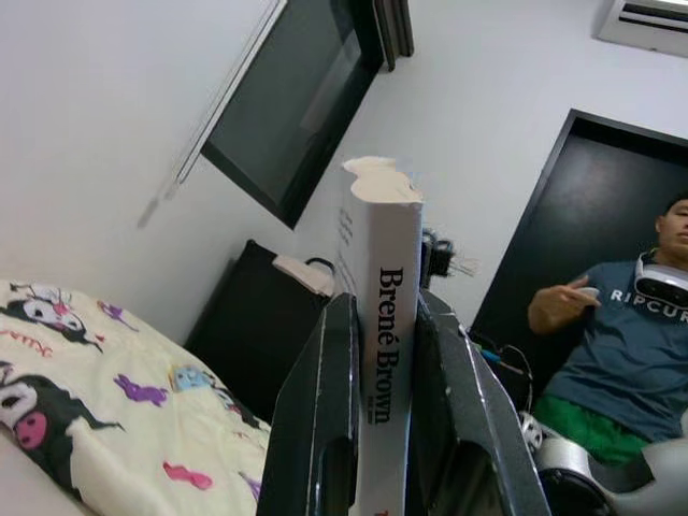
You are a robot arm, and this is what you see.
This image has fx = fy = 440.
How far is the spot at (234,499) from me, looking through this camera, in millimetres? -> ~589 millimetres
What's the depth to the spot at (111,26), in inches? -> ~36.2 inches
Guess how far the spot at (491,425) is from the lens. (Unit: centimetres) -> ~6.6 centimetres
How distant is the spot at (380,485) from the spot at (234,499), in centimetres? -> ~58.6 centimetres
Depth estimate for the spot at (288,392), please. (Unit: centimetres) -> ~7.3 centimetres
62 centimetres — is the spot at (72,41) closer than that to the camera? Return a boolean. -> False
